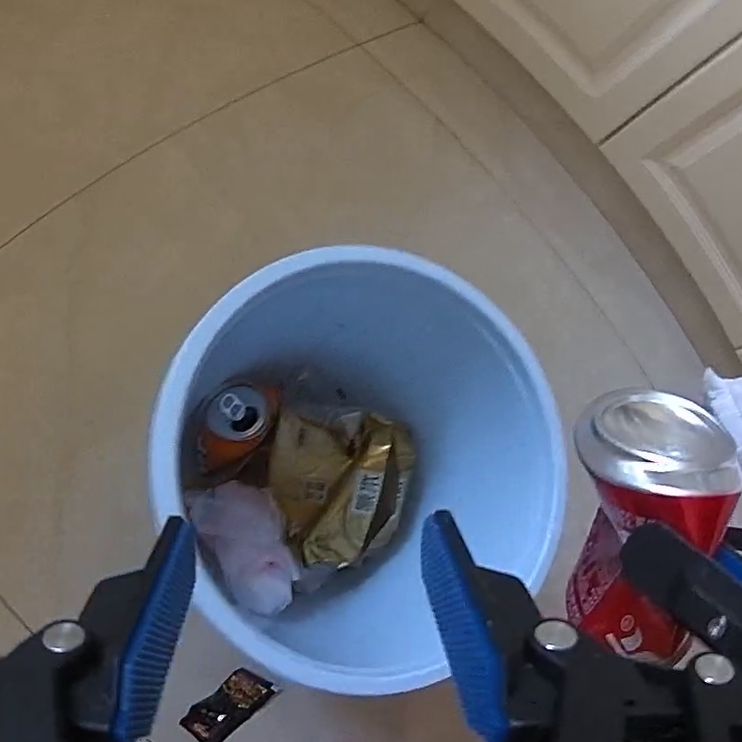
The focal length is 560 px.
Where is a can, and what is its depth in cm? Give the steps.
Location: (237, 416)
Opposite edges: (228, 463), (245, 381)
Apparent size = √((245 - 228)² + (463 - 381)²) = 84 px
Actual size ≈ 6.3 cm
Depth = focal length · actual size / apparent size = 560 · 6.3 / 84 = 42.0 cm
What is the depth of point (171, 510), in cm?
24.4
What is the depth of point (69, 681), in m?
0.070
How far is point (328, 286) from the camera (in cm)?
33.0
